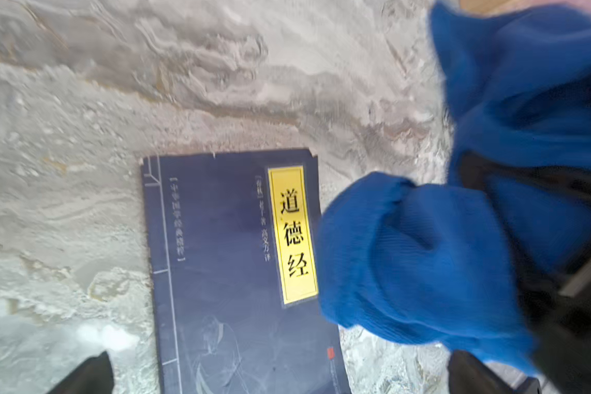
Operator: What's the distance between the gripper's fingertips and the cloth located at x=565, y=91, in centimeters?
Robot: 14.7
Operator: Is the book located at x=254, y=382 left or right of the robot hand?
Robot: left
Operator: tcp to the book located at x=254, y=382 along the approach axis, how far
(Unit: centimeters)
Robot: 9.2
